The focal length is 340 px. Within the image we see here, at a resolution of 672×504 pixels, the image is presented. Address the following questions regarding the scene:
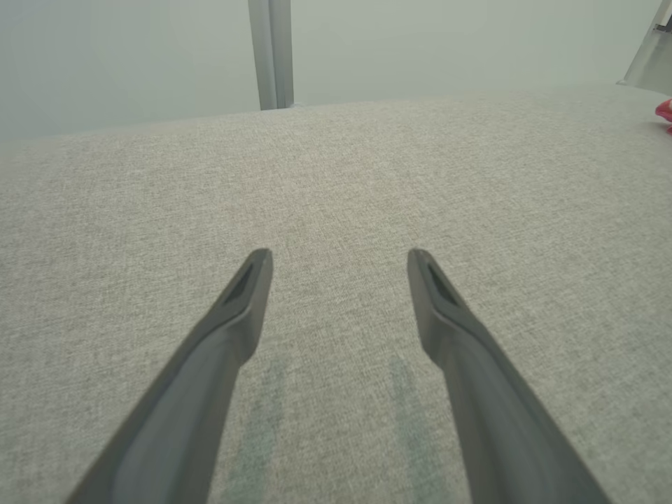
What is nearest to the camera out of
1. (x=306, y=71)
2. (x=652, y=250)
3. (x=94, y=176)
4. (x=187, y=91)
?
(x=652, y=250)

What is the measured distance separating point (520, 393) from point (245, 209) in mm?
167

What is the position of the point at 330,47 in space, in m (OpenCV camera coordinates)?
(-0.009, -0.378, 0.616)

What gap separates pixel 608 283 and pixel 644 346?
0.113 ft

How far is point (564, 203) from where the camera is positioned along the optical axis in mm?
216

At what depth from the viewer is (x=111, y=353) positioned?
13.2cm

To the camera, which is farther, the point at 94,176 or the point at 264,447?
the point at 94,176

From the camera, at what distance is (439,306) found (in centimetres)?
8.2

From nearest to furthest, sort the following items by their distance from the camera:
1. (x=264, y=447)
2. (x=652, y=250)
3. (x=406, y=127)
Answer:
(x=264, y=447) → (x=652, y=250) → (x=406, y=127)

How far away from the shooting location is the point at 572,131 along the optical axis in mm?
303

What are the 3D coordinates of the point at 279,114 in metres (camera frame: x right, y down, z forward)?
(-0.055, -0.135, 0.328)

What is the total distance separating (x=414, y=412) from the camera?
12.4 cm

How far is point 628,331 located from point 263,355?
0.526ft

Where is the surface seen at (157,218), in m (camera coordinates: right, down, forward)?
(-0.101, -0.019, 0.189)

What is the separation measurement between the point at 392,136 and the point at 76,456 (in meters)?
0.270

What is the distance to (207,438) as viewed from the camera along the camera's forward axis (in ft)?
0.215

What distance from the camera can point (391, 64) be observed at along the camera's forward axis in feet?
2.208

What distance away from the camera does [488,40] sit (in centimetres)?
71.0

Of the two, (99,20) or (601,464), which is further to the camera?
(99,20)

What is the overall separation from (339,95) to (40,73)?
49.6 cm

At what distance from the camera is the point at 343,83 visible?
66.8cm

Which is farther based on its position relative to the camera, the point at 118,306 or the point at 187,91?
the point at 187,91

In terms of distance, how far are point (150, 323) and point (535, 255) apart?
18.9cm
